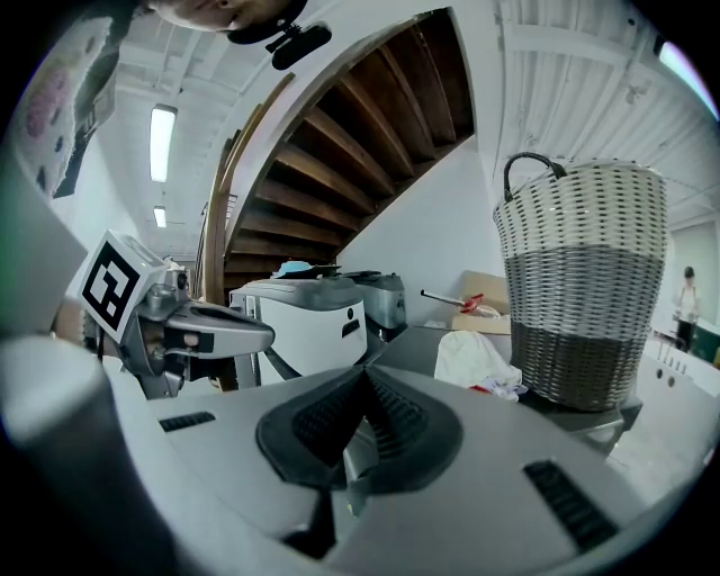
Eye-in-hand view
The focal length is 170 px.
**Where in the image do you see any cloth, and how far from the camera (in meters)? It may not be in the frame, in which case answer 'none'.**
column 478, row 361, 0.333m

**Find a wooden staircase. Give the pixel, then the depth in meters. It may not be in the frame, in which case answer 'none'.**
column 336, row 135, 0.868m

